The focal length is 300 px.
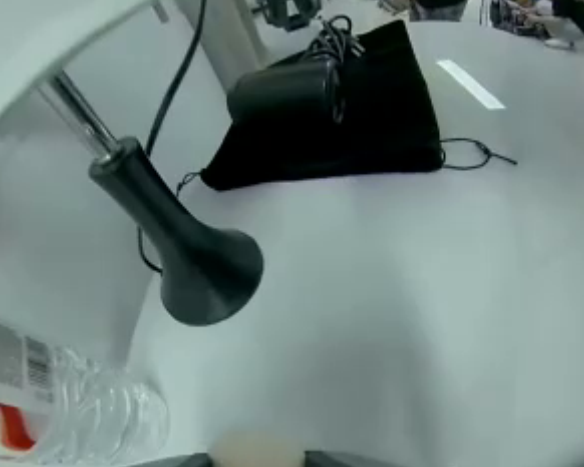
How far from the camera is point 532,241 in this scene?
21.1 cm

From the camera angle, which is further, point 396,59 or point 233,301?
point 396,59

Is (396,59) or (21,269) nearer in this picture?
(21,269)

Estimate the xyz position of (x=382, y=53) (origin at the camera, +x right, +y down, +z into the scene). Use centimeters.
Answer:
(13.6, -27.4, 44.3)

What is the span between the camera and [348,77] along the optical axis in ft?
1.35

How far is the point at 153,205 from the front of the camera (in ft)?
0.60

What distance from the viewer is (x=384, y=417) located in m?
0.16

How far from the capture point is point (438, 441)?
0.14 metres

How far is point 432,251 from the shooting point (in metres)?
0.23

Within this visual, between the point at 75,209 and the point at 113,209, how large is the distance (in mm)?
46

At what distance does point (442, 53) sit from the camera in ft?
1.40

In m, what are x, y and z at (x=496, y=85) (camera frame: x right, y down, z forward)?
(0.255, -0.196, 0.350)

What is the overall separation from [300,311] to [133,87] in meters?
0.39

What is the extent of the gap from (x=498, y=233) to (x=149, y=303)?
0.31 m

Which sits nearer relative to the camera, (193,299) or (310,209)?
(193,299)

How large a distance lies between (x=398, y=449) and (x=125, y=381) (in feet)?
0.60

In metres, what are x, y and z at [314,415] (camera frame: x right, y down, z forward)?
(0.017, 0.114, 0.169)

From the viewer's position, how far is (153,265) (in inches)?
10.56

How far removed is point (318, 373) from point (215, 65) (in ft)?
3.25

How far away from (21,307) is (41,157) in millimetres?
129

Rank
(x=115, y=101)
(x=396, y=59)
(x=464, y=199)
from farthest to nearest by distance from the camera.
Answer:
(x=396, y=59) > (x=115, y=101) > (x=464, y=199)

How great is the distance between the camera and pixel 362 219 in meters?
0.26

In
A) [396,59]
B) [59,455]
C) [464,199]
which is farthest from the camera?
[396,59]
